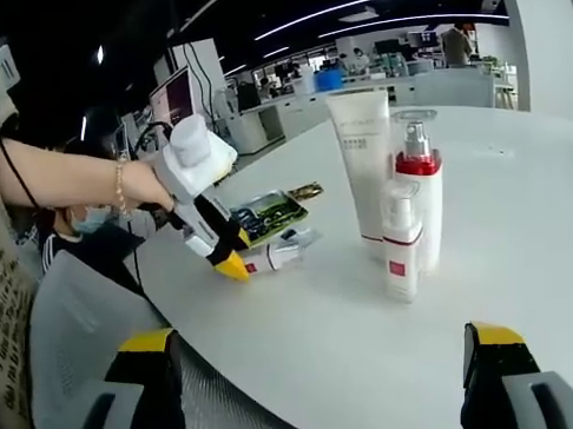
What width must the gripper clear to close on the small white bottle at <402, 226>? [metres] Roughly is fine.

0.03 m

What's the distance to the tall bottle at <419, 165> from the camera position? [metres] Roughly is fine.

0.19 m

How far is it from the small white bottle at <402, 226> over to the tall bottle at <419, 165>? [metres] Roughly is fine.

0.05 m

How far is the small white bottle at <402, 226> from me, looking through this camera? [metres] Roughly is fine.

0.18 m

